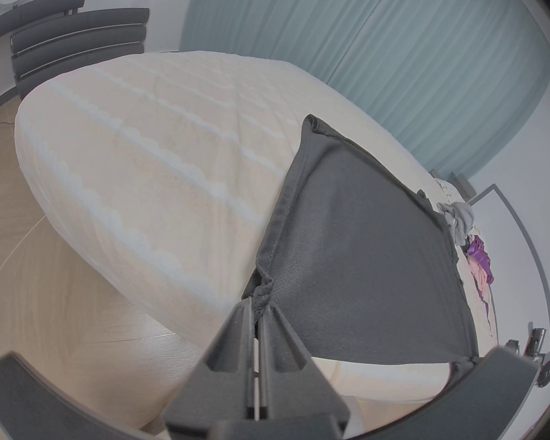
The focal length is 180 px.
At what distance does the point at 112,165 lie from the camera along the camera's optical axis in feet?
0.367

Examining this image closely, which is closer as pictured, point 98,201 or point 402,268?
point 98,201

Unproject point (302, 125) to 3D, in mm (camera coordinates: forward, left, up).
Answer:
(302, -53, 174)

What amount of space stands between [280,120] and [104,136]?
10.28 inches

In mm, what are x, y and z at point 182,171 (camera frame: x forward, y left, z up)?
(143, 83, 44)

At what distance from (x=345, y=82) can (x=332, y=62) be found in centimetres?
19.5

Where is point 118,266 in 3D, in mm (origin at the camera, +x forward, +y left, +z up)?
(107, 125, -39)

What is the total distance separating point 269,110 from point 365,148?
1.006ft

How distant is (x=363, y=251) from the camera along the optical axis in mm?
212

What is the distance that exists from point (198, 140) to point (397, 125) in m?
1.784

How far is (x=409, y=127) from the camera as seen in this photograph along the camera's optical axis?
124.5 centimetres

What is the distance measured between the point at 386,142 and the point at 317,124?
650 millimetres

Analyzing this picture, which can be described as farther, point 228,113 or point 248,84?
point 248,84

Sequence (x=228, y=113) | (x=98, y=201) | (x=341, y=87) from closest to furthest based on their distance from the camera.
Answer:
(x=98, y=201) < (x=228, y=113) < (x=341, y=87)

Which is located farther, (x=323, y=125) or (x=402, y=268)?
(x=323, y=125)

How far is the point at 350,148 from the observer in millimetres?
343

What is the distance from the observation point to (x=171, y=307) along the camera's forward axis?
113 millimetres

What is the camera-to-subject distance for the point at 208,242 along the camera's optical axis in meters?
0.126

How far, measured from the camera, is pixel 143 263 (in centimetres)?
10.5

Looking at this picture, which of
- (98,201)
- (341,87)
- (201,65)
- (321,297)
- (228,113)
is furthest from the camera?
(341,87)

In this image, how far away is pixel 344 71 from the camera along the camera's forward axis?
113.1 cm

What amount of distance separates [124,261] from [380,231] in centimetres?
31.4

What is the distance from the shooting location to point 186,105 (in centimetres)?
19.5
